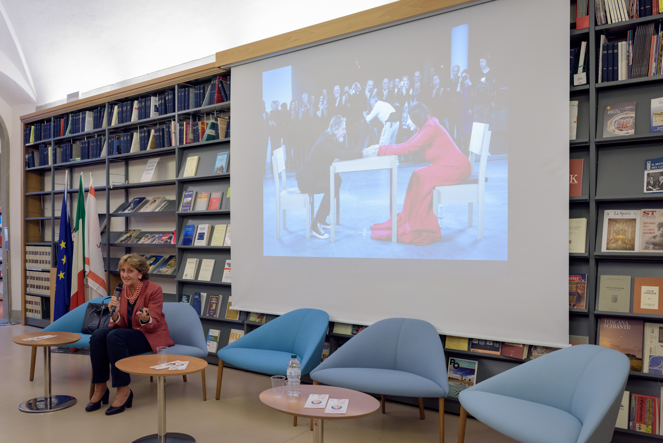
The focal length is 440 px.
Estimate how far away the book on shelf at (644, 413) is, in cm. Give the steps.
Opposite edges: (644, 395), (644, 432)
Actual size ≈ 22.5 cm
Apparent size = 432 − 395 = 37 px
Depth = focal length × actual size / apparent size = 440 × 22.5 / 37 = 267.6 cm
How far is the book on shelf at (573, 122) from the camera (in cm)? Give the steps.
Opposite edges: (573, 100), (573, 139)
Actual size ≈ 26.1 cm
Apparent size = 139 − 100 = 39 px
Depth = focal length × actual size / apparent size = 440 × 26.1 / 39 = 294.5 cm
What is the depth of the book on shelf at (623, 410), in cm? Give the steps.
Opposite edges: (628, 391), (621, 428)
Actual size ≈ 23.2 cm
Apparent size = √((628 − 621)² + (428 − 391)²) = 38 px
Depth = focal length × actual size / apparent size = 440 × 23.2 / 38 = 268.6 cm
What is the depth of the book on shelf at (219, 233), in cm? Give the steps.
Opposite edges: (220, 224), (216, 245)
Actual size ≈ 22.7 cm
Apparent size = √((220 − 216)² + (245 − 224)²) = 21 px
Depth = focal length × actual size / apparent size = 440 × 22.7 / 21 = 475.6 cm
